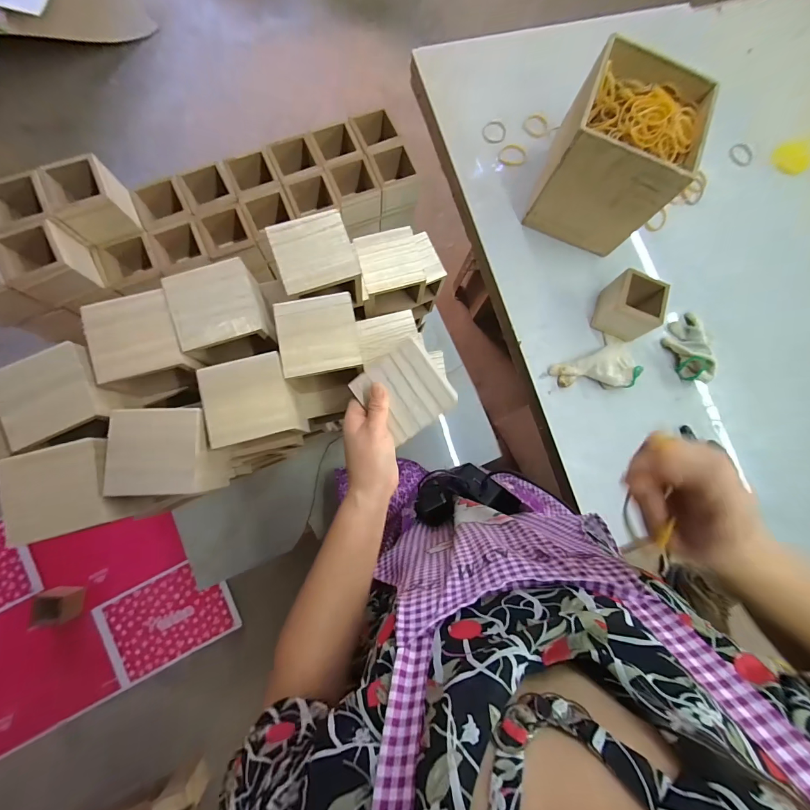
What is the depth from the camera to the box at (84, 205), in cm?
65.4
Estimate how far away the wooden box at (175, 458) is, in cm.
41.5
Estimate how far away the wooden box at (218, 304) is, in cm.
44.0
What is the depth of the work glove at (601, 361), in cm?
77.1
